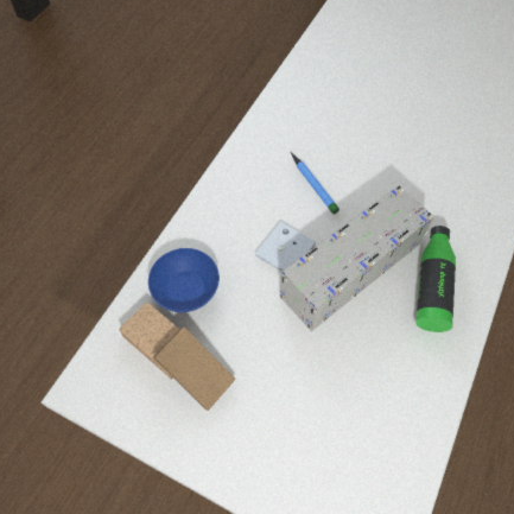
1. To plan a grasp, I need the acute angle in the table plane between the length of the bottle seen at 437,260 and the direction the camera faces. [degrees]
12 degrees
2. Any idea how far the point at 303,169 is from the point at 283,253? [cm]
16.5cm
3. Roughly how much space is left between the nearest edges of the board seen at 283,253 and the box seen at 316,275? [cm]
1.3cm
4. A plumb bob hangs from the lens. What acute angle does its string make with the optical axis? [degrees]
28 degrees
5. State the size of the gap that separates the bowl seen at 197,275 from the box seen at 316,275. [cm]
8.9cm
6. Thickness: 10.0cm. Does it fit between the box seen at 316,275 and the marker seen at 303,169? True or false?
False
